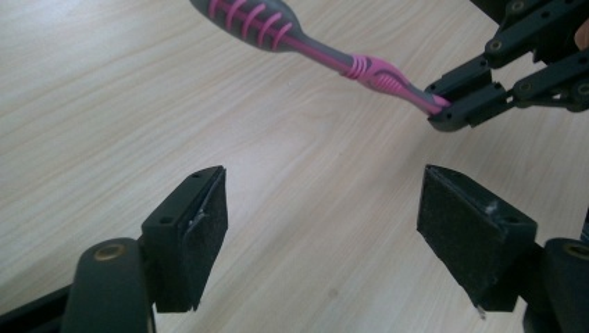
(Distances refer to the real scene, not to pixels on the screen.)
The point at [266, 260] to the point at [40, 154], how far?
roughly 5.8 inches

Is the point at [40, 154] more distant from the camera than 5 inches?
yep

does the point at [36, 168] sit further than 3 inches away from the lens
yep

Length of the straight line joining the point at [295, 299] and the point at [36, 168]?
roughly 6.7 inches

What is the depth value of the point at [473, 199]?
roughly 3.0 inches

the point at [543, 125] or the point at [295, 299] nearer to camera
the point at [295, 299]

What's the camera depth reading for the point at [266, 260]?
roughly 7.4 inches

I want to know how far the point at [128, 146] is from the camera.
roughly 7.5 inches

